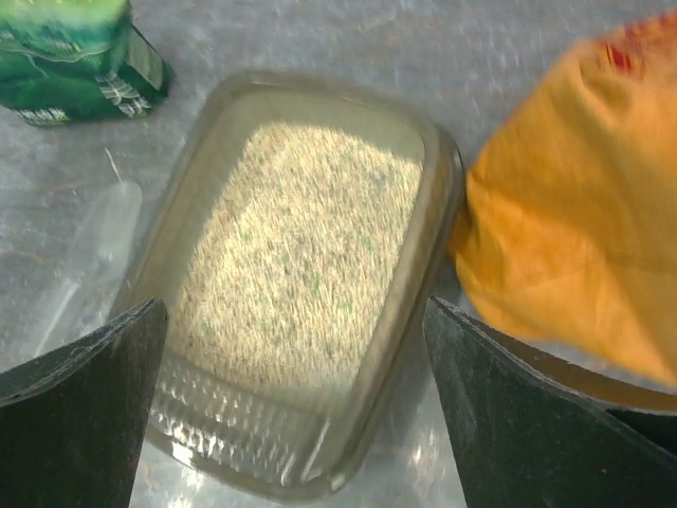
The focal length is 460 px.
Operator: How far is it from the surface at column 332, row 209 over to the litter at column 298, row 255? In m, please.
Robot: 0.059 m
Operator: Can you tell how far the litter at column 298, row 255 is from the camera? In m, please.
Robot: 0.459 m
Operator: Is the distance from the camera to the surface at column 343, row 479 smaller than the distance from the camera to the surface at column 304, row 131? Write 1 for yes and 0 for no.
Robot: 1
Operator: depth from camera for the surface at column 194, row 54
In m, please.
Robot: 0.558 m
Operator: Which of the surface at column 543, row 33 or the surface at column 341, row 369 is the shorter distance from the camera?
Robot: The surface at column 341, row 369
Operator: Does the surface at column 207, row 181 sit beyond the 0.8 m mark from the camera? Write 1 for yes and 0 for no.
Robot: 0
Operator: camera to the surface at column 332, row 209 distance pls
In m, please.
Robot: 0.469 m
